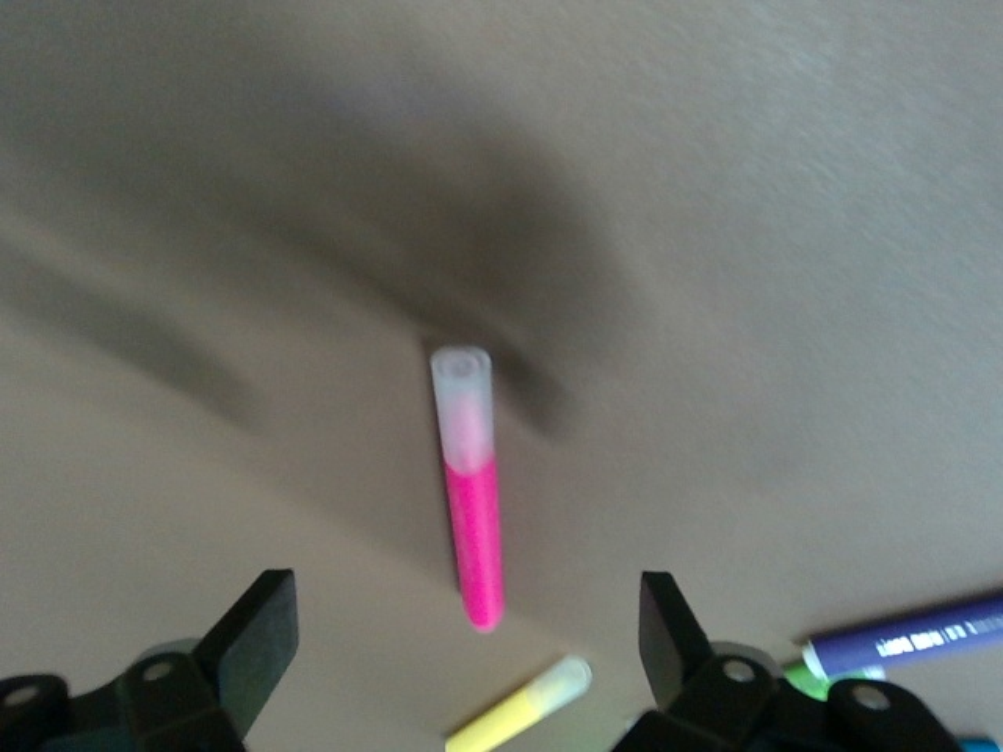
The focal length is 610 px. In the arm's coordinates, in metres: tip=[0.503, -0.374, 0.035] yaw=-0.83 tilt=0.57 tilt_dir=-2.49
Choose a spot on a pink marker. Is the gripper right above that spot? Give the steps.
Pink marker: at (472, 502)
Going straight down, the gripper lands at: (478, 506)
Error right in the picture ~ -0.003 m
Error up in the picture ~ 0.003 m
Picture right, in the arm's axes = (cos(yaw), sin(yaw)) = (cos(-0.83), sin(-0.83)) = (0.675, -0.738)
Picture up, in the arm's axes = (-sin(yaw), cos(yaw)) = (0.738, 0.675)
Move = error right * picture right + error up * picture up = -0.003 * (0.675, -0.738) + 0.003 * (0.738, 0.675) = (0.000, 0.004) m
New position = tip + move = (0.503, -0.374) + (0.000, 0.004) = (0.503, -0.370) m
Distance to move = sqrt(0.000**2 + 0.004**2) = 0.004 m
Lined up (within 0.02 m)? 0.004 < 0.02, so yes
